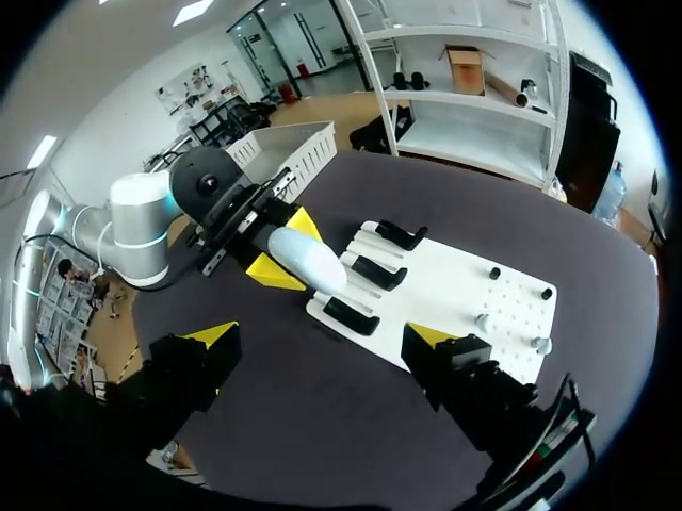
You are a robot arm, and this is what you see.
* **depth excess of point 238,129 over point 415,306:** 195 cm.
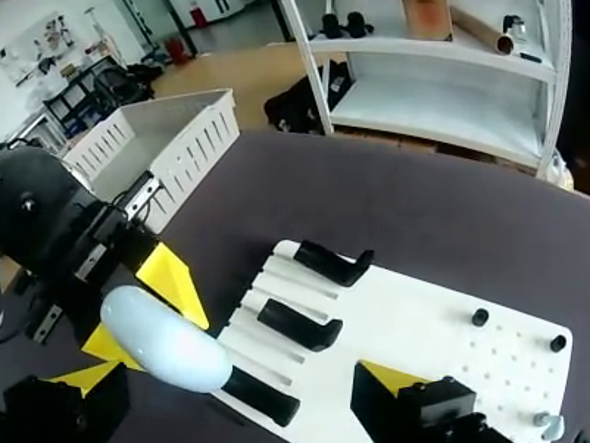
* **depth excess of point 6,134 over point 134,158:** 190 cm.
